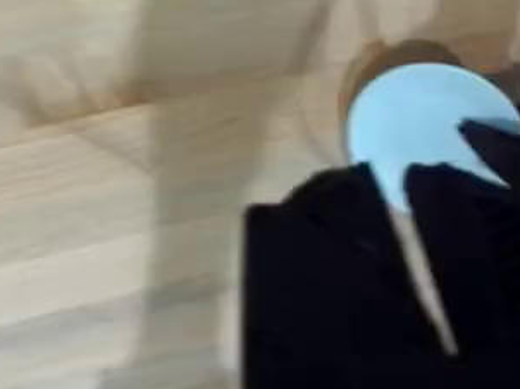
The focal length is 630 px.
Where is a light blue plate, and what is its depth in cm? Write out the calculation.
Pixel: (410, 109)
Edge pixels: (350, 154), (514, 106)
Size in pixels = √((514 − 350)² + (154 − 106)²) = 171 px
Actual size ≈ 10.9 cm
Distance from the camera = focal length × actual size ÷ size in pixels = 630 × 10.9 ÷ 171 = 40.2 cm
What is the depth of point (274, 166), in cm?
44.2
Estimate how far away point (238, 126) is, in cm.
42.5
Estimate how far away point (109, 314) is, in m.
0.459
